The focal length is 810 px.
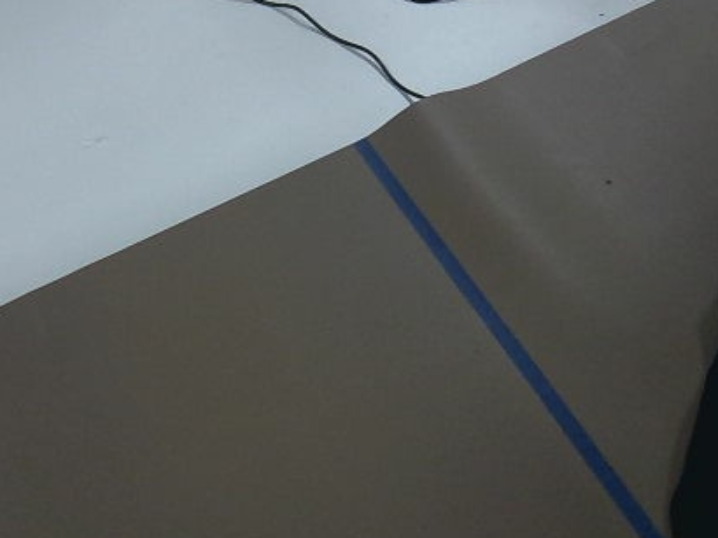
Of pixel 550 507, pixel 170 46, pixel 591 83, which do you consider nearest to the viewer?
pixel 550 507

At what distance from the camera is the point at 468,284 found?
1.617ft

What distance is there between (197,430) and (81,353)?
89 millimetres

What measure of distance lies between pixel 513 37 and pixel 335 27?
0.546ft

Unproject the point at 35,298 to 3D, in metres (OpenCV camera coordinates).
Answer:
(-0.199, 0.018, 0.503)

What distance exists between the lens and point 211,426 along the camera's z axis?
17.91 inches

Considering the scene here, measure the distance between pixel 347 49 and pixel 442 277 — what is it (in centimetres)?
33.3

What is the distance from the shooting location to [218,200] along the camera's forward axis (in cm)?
66.3

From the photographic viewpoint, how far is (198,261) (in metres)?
0.511

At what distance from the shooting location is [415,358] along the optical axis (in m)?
0.469

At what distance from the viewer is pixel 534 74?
579 millimetres

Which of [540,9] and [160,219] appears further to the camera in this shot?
[540,9]

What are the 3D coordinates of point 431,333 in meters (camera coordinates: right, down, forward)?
(0.043, 0.038, 0.478)

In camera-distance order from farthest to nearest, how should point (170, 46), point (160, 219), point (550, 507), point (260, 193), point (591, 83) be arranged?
point (170, 46) → point (160, 219) → point (591, 83) → point (260, 193) → point (550, 507)

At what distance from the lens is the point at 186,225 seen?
526 millimetres

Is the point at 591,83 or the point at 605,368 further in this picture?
the point at 591,83

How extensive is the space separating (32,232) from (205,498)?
1.057 ft

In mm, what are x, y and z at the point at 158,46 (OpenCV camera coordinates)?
(-188, -208, 764)

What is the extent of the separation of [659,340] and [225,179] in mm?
368

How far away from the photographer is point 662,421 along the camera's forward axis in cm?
44.3

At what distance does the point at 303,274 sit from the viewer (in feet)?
1.649

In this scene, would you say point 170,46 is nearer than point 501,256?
No

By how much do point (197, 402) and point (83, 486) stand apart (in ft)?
0.243
